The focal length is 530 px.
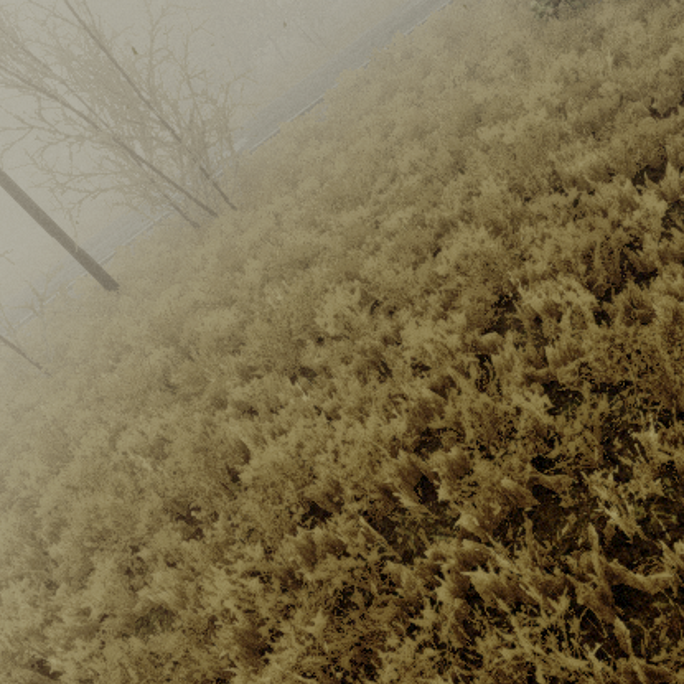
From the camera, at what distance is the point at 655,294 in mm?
3865

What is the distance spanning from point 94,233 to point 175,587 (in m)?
24.2

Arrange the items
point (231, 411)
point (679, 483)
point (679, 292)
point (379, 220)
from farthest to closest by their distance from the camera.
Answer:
point (379, 220) > point (231, 411) > point (679, 292) > point (679, 483)

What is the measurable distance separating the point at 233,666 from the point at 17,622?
110 inches

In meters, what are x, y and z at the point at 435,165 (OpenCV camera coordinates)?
(1.40, -2.65, 7.57)

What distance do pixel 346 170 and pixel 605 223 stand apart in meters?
6.67

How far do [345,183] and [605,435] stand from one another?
22.3ft

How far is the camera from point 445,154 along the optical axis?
7578 millimetres

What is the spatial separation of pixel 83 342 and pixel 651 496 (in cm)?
1078

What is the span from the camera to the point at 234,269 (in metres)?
9.41

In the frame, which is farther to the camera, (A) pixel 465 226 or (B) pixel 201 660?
(A) pixel 465 226

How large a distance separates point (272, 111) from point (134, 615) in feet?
64.1

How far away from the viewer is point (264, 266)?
8.27 m

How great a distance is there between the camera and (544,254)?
4569 millimetres

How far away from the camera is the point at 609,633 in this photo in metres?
3.01

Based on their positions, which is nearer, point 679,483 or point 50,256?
point 679,483

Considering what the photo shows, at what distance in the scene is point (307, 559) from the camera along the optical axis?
4393 mm

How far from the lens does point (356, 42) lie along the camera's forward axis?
72.4 ft

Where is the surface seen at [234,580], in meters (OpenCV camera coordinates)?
(-0.87, 1.90, 4.54)

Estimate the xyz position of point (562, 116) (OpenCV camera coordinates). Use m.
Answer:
(2.96, -3.04, 6.73)

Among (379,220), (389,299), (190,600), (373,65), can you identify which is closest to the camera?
(190,600)

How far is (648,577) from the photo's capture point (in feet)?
9.34
